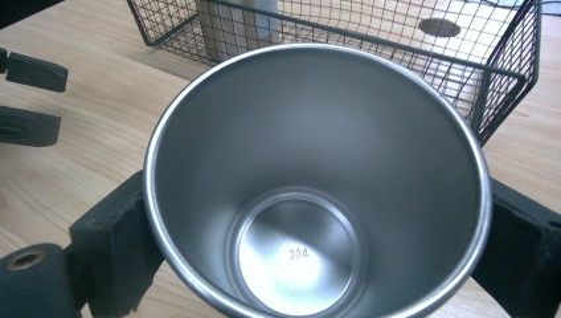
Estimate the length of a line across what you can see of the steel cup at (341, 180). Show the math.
True size ≈ 7.9 cm
Endpoints: (144, 180), (488, 180)
Size in the image = 488 - 144 = 344 px
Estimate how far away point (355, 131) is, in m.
0.098
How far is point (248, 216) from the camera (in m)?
0.113
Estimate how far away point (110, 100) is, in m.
0.301
